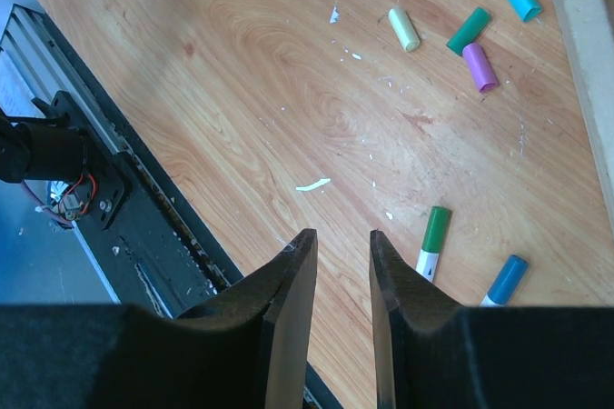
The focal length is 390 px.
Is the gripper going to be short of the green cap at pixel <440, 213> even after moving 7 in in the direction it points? no
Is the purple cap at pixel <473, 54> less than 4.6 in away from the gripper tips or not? no
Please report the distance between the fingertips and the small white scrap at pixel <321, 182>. Roughly 168 mm.
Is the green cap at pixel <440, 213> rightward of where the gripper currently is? yes
